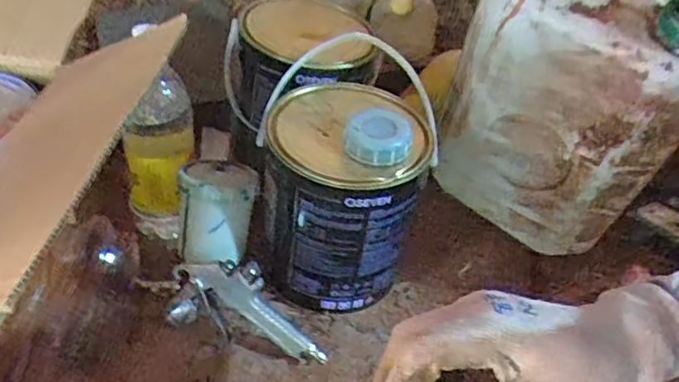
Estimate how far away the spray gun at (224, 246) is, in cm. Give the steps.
Edges: (182, 168), (323, 363)
True span ≈ 26.4 cm
Span in pixels = sqrt((323 - 182)^2 + (363 - 168)^2) = 241 px
Focal length ≈ 600 px
Distance from the camera = focal length * true span / span in pixels = 600 * 26.4 / 241 = 65.7 cm
